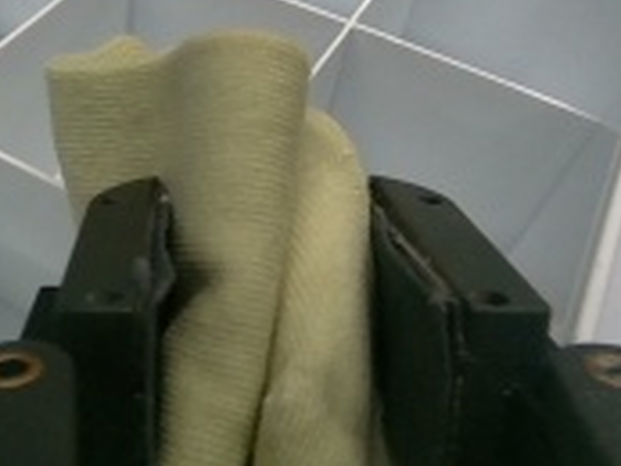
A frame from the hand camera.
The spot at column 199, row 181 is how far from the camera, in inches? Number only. 3.6
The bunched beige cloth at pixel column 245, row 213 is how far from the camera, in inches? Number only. 3.5
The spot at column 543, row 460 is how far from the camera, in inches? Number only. 2.9
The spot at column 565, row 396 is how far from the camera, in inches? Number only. 2.8
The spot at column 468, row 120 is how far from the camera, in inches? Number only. 7.5
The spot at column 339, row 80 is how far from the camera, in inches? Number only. 7.7
